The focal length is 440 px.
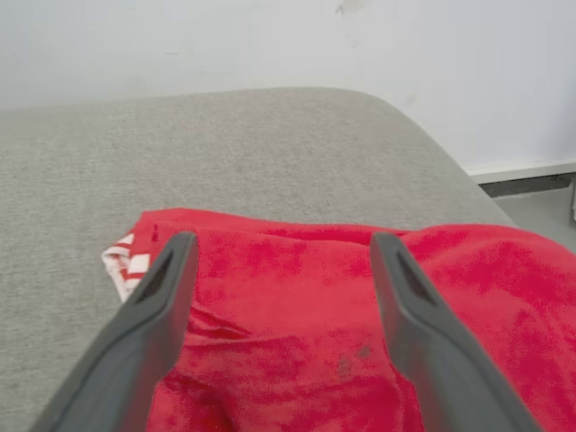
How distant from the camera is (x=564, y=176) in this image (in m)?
0.857

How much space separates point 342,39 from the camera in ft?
1.833

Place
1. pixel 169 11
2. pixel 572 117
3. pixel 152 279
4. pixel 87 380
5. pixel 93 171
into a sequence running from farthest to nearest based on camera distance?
pixel 572 117, pixel 169 11, pixel 93 171, pixel 152 279, pixel 87 380

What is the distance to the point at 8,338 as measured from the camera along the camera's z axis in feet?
0.572

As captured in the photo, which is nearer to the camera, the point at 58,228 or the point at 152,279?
the point at 152,279

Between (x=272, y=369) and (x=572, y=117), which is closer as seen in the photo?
(x=272, y=369)

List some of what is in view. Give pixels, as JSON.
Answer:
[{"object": "garment", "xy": [510, 305]}]

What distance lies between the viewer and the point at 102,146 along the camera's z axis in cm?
29.2

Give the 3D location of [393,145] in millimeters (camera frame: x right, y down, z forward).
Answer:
(81, -55, 334)

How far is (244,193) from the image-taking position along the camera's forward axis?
0.855ft

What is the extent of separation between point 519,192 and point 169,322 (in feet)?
3.090

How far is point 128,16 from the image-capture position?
1.582 feet

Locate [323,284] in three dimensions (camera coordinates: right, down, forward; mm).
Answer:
(15, 28, 180)

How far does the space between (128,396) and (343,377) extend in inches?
2.96

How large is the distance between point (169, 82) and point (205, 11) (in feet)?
0.317

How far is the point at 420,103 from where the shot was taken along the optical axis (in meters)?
0.648

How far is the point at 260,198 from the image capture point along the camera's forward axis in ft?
0.851

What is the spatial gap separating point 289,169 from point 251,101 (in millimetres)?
112
